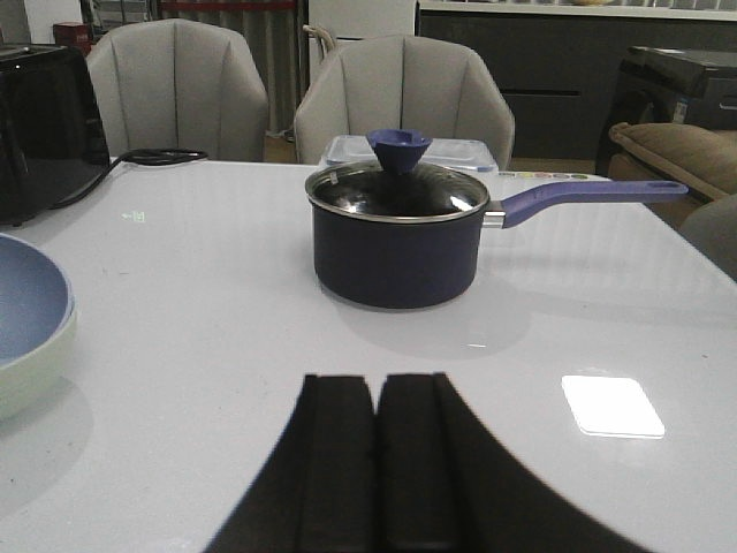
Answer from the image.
Determine whether the surface at (x=365, y=475) is positioned farther from the camera than the surface at (x=486, y=290). Nope.
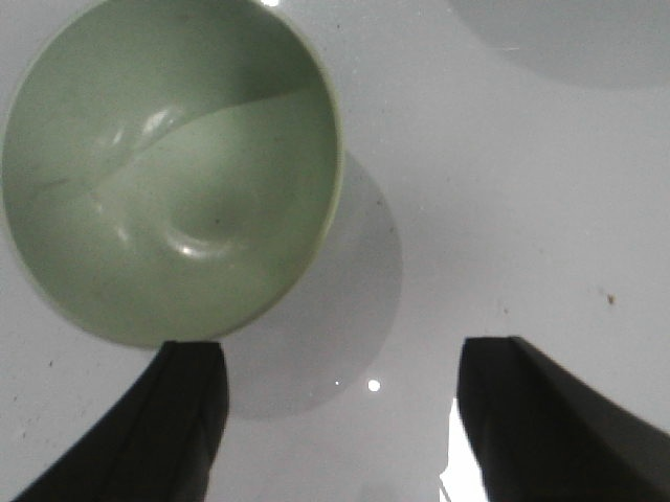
Determine whether the surface at (x=523, y=454) is positioned farther from the camera than the surface at (x=179, y=259). Nope.
